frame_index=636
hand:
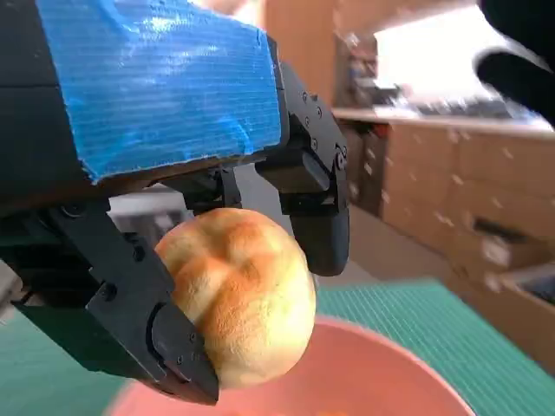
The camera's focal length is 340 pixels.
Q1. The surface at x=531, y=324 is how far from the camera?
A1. 3.9ft

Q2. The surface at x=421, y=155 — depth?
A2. 7.2ft

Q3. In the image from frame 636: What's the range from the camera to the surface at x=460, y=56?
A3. 7.0ft

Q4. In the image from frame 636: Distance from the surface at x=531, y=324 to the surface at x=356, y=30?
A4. 8.5ft

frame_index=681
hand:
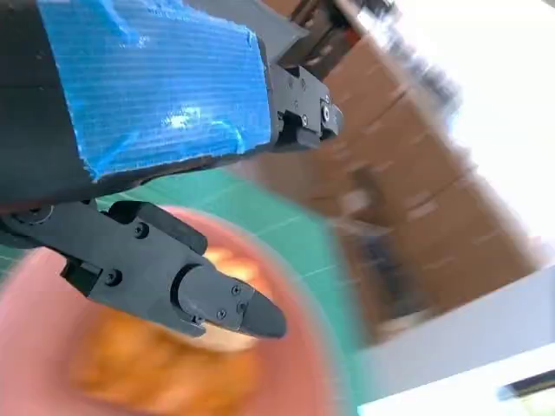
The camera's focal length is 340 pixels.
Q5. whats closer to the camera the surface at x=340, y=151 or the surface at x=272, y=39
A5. the surface at x=272, y=39

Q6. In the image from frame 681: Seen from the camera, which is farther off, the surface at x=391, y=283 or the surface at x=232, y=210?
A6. the surface at x=391, y=283

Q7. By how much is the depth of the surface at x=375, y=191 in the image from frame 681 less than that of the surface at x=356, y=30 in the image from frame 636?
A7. 3.3ft

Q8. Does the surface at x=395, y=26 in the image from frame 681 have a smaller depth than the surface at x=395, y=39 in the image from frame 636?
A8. yep

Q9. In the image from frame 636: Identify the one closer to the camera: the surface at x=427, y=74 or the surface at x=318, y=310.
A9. the surface at x=318, y=310

